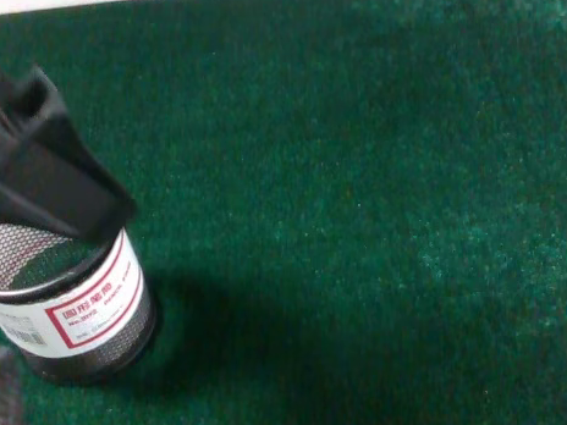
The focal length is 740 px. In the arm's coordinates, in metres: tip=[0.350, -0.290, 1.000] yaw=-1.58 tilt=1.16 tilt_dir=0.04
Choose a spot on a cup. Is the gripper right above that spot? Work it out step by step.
Cup: pixel (64, 310)
Where the gripper would land: below the image
Error right in the image ≈ -0.117 m
Error up in the image ≈ 0.144 m
Image right, in the arm's axes = (cos(yaw), sin(yaw)) = (cos(-1.58), sin(-1.58)) = (-0.009, -1.000)
Image up, in the arm's axes = (-sin(yaw), cos(yaw)) = (1.000, -0.009)
Move = error right * image right + error up * image up = -0.117 * (-0.009, -1.000) + 0.144 * (1.000, -0.009) = (0.145, 0.116) m
Target = tip + move = (0.350, -0.290) + (0.145, 0.116) = (0.495, -0.174) m
Distance to move = sqrt(0.145^2 + 0.116^2) = 0.186 m
Lined up (within 0.02 m)? 0.186 >= 0.02, so no
